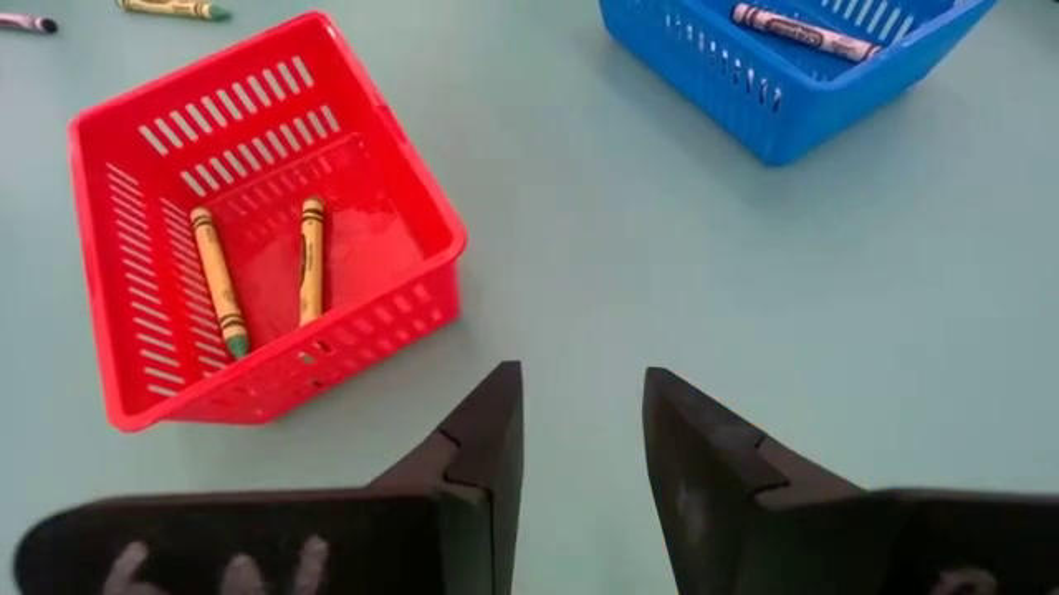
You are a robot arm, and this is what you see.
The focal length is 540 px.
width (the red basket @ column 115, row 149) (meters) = 0.11
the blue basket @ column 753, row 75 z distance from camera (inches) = 8
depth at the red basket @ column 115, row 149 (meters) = 0.22
